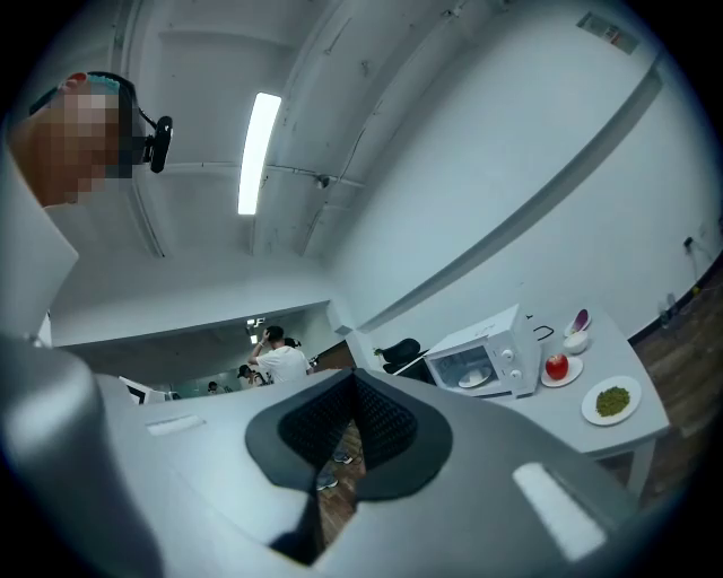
Am I right that the surface at [433, 192] is closer to the camera than the surface at [205, 272], or not? Answer: Yep.
Depth to the surface at [398, 138], please. Measure in cm. Answer: 162
Tell me how far into the scene the surface at [348, 340] sits, measured from the camera. Measure in cm. Answer: 299
What's the camera's distance to the surface at [478, 222] in cm? Answer: 122
what is distance of the surface at [412, 202] to the camera
Measure in cm. Answer: 168
